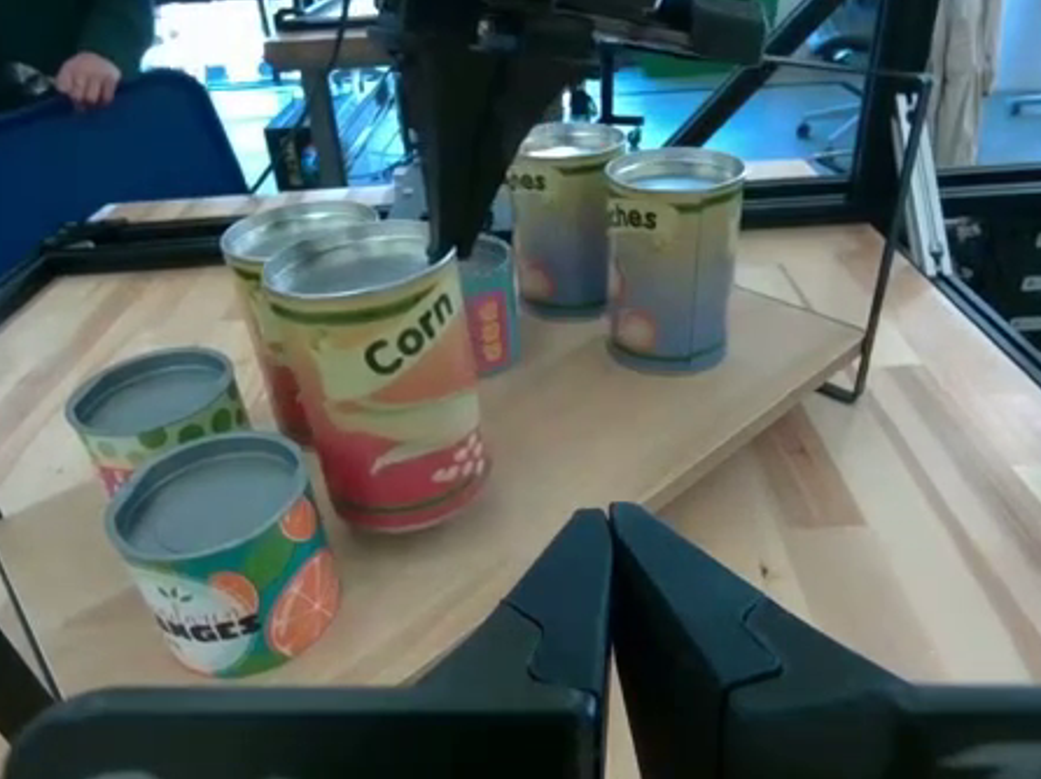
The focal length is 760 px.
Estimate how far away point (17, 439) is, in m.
0.46
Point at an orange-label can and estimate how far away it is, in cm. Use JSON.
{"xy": [222, 551], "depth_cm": 22.7}
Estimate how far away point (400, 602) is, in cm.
27.8
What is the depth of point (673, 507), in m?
0.37
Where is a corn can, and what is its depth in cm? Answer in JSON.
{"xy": [390, 388], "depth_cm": 26.3}
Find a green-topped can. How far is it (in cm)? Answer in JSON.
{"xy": [152, 411], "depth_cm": 29.9}
